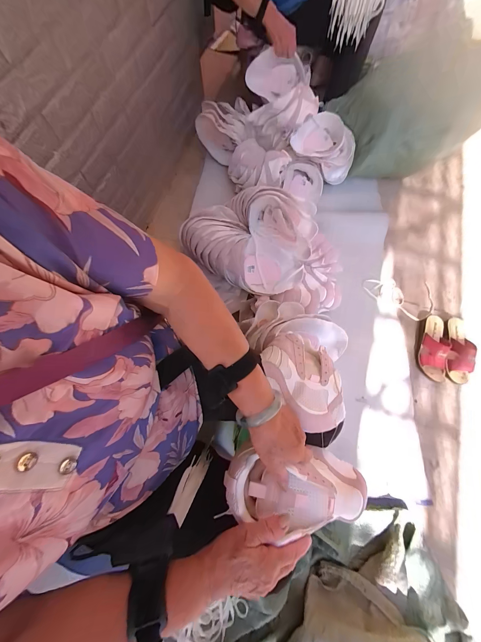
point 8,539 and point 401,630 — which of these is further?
point 401,630

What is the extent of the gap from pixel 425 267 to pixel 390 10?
114.0 cm

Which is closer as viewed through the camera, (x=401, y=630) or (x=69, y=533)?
(x=69, y=533)

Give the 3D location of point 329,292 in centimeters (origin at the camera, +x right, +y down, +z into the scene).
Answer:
(29.2, -9.2, 80.7)

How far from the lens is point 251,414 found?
30.1cm

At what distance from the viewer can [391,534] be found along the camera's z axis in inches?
25.62

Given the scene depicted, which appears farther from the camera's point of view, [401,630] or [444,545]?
[444,545]

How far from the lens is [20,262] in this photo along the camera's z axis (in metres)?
0.154

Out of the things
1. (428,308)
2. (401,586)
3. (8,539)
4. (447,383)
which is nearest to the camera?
(8,539)

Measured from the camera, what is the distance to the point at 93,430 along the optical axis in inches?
8.55

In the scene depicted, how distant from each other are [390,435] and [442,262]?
0.705 meters

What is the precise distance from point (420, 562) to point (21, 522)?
94.6 cm

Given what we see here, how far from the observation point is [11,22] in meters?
0.399

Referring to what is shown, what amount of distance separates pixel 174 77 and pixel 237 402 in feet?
3.488

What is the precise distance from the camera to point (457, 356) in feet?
2.665

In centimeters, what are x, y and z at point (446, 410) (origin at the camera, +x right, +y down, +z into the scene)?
(67.7, 29.5, 80.6)

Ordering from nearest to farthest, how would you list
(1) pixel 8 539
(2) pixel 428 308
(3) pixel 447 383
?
(1) pixel 8 539 → (3) pixel 447 383 → (2) pixel 428 308

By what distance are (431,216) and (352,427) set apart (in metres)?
0.952

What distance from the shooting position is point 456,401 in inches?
31.91

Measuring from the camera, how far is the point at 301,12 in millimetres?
842

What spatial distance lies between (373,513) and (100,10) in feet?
4.561

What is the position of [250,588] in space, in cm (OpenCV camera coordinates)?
(1.1, 29.8, 27.4)

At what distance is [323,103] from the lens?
3.335 ft
